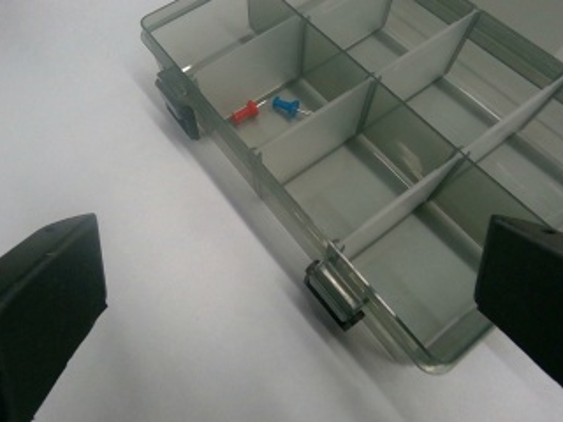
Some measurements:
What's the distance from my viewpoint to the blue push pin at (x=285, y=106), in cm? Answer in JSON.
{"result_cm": 20.1}
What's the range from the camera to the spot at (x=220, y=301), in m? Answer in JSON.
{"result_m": 0.167}
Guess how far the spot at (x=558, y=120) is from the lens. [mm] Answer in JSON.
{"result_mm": 204}
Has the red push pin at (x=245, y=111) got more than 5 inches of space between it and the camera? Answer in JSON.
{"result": true}
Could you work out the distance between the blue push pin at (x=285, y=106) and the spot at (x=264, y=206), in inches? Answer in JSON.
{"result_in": 2.2}
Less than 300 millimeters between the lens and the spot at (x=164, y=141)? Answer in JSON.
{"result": true}
